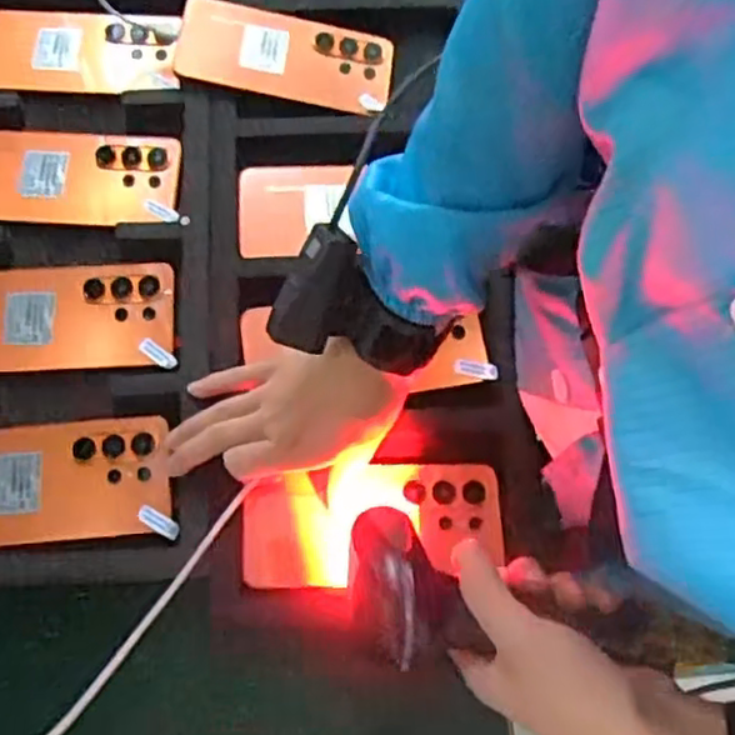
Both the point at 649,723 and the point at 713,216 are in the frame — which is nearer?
the point at 713,216

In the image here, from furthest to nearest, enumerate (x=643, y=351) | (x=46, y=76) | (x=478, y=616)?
(x=46, y=76), (x=478, y=616), (x=643, y=351)

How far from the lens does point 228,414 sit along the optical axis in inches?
20.51

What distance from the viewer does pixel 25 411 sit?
56.0 cm

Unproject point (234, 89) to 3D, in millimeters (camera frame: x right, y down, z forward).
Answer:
(-102, -214, 613)

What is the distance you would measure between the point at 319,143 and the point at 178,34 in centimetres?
15.0

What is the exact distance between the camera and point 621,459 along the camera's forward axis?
336mm

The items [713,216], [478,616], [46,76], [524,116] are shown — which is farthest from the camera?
[46,76]

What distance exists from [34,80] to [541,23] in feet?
1.466

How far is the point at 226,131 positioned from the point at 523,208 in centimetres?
29.8

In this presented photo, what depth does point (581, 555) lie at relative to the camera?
583 mm

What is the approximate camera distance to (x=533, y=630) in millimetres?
414

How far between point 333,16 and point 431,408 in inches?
12.76

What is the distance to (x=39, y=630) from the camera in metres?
0.513

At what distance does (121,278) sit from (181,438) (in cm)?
13.3

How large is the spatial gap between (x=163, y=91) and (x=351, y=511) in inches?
13.70

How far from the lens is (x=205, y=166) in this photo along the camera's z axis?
0.609m

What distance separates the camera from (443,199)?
394mm

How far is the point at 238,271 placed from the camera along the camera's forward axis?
58.8cm

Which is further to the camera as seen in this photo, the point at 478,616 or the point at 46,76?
the point at 46,76

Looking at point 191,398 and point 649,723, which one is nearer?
point 649,723

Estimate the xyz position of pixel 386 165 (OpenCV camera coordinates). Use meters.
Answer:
(0.010, -0.104, 0.419)

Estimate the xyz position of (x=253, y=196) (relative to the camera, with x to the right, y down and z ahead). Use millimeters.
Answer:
(-87, -130, 613)
